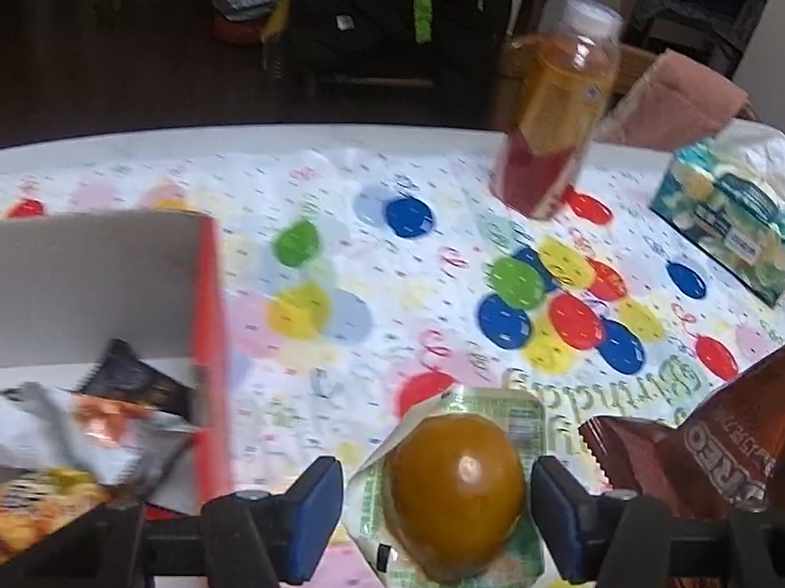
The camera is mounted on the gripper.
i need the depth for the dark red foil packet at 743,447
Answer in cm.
15.9cm
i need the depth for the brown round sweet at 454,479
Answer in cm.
14.1cm
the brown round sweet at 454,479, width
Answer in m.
0.038m
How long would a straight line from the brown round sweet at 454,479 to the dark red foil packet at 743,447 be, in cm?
8.8cm
